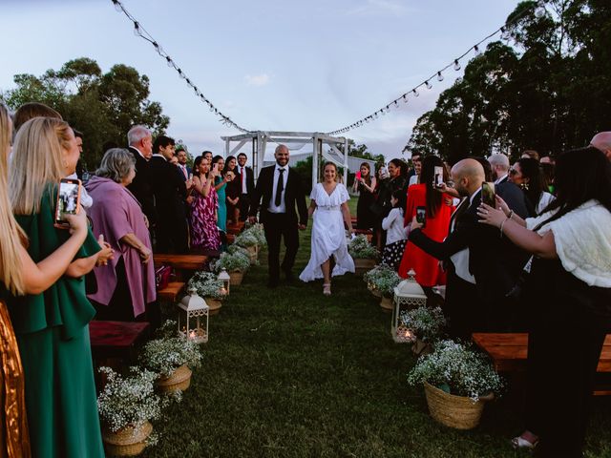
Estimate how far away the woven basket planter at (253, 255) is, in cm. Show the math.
Endpoints: (250, 245), (256, 264)
True size ≈ 39.6 cm
Size in the image = √((256 − 250)² + (264 − 245)²) = 20 px
Focal length ≈ 450 px
Distance = focal length × true size ÷ size in the image = 450 × 39.6 ÷ 20 = 891.0 cm
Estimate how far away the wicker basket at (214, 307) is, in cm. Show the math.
Endpoints: (206, 302), (221, 302)
True size ≈ 20.2 cm
Size in the image = 221 − 206 = 15 px
Distance = focal length × true size ÷ size in the image = 450 × 20.2 ÷ 15 = 606.0 cm
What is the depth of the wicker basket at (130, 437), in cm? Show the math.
Endpoints: (103, 442), (152, 431)
True size ≈ 31.5 cm
Size in the image = √((152 − 103)² + (442 − 431)²) = 50 px
Distance = focal length × true size ÷ size in the image = 450 × 31.5 ÷ 50 = 283.5 cm
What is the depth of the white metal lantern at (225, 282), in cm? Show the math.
Endpoints: (220, 270), (229, 292)
True size ≈ 31.9 cm
Size in the image = √((229 − 220)² + (292 − 270)²) = 24 px
Distance = focal length × true size ÷ size in the image = 450 × 31.9 ÷ 24 = 598.1 cm
